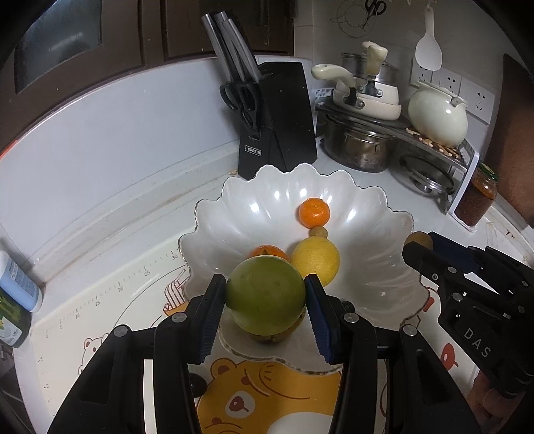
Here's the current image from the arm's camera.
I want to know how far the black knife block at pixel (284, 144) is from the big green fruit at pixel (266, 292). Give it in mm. ~308 millimetres.
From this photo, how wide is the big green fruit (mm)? ~43 millimetres.
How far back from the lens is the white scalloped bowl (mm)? ~301 millimetres.
